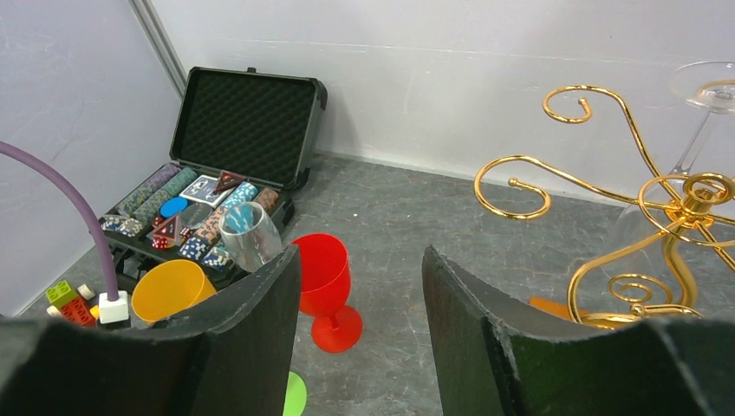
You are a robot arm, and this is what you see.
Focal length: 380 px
Looking at this photo, what's the depth of the point at (657,26), in cm?
47.5 cm

What is the distance between the camera and the point at (418,360), in cm?
49.6 cm

What is the distance between the point at (307,274) and the point at (418,360), measured point to point, in cm?
18.7 cm

